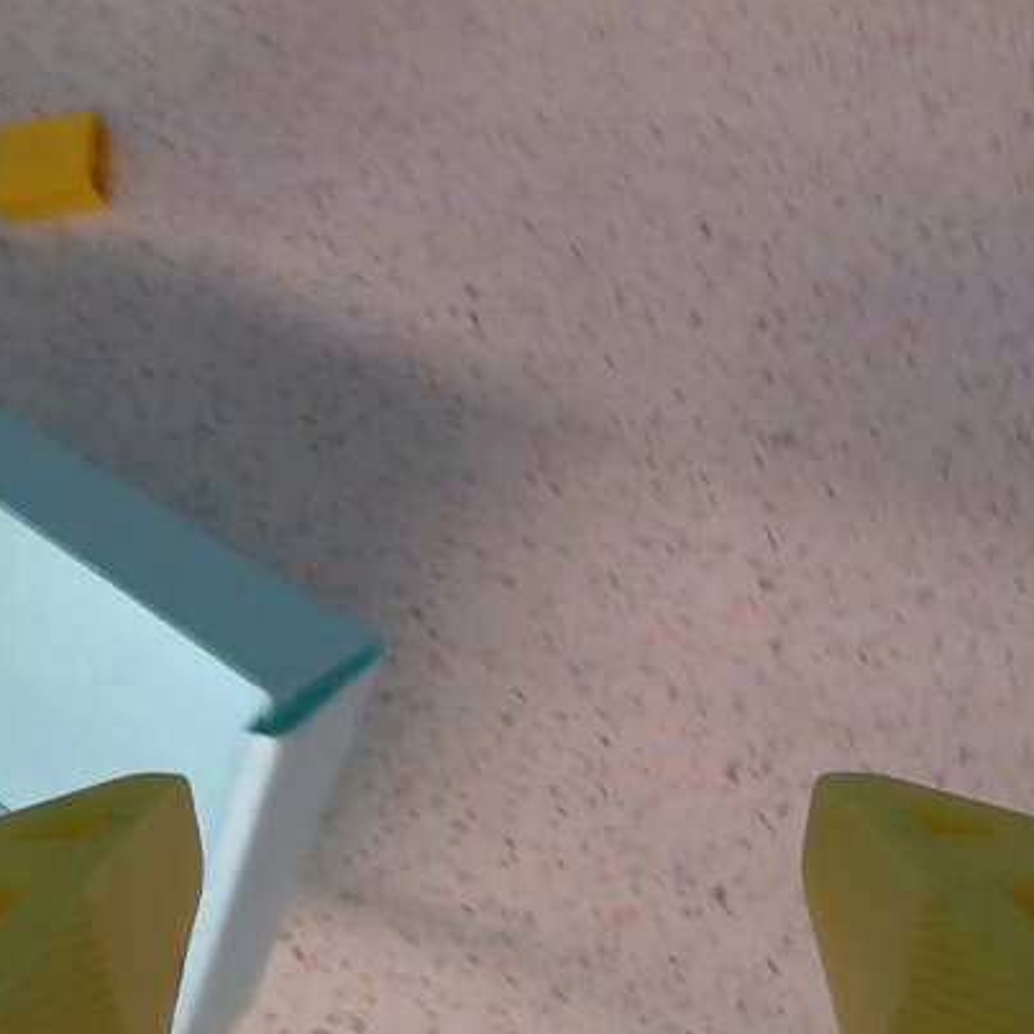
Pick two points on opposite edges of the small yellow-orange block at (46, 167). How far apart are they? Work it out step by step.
Physical span ≈ 3.5 cm
Opposite edges: (40, 119), (53, 218)
Span in pixels = √((53 − 40)² + (218 − 119)²) = 100 px
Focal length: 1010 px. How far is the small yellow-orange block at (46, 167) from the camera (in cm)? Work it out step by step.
Distance from the camera = focal length × physical span ÷ span in pixels = 1010 × 3.5 ÷ 100 = 35.4 cm
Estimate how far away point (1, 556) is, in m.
0.244
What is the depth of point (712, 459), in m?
0.300
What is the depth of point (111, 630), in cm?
23.5
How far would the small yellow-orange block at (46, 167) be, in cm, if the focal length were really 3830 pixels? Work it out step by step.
Distance from the camera = focal length × physical span ÷ span in pixels = 3830 × 3.5 ÷ 100 = 134.1 cm
